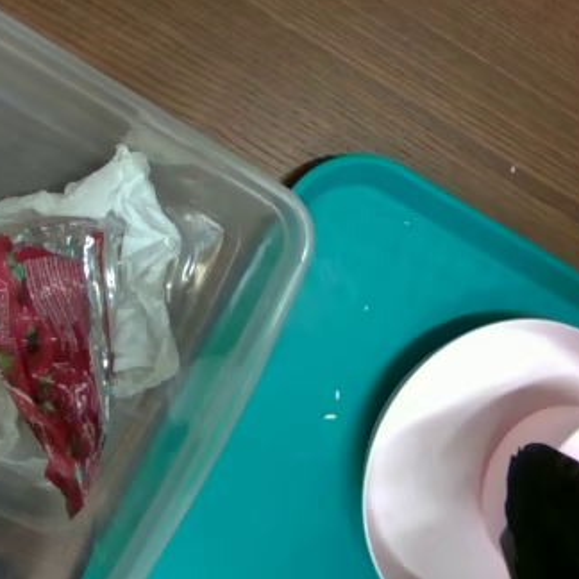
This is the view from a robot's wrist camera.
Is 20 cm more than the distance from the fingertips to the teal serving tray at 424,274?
No
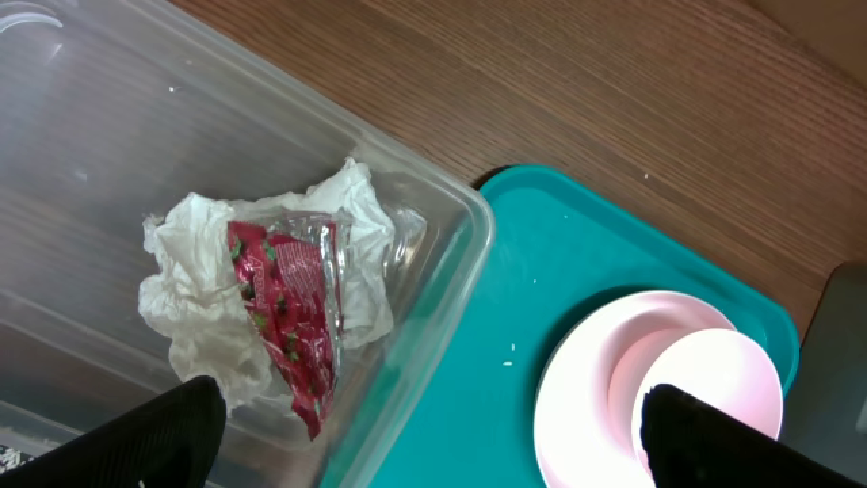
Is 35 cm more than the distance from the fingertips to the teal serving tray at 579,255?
Yes
